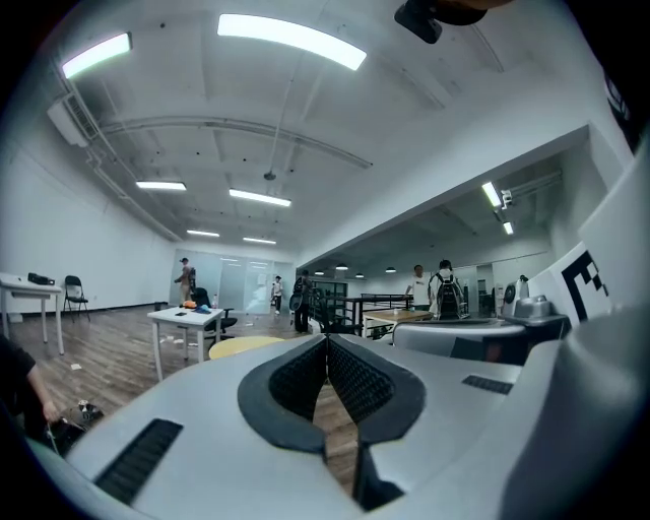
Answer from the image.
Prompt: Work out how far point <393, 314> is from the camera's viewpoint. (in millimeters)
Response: The camera is 2568 mm from point <393, 314>.

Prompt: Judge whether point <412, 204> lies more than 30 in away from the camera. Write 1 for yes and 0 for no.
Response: 1

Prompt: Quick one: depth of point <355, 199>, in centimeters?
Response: About 296.2 cm.

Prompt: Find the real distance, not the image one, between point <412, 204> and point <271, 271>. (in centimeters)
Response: approx 598.6 cm

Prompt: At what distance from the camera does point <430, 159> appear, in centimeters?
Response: It's about 147.5 cm away.

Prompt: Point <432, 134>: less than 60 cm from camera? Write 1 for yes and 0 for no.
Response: 0

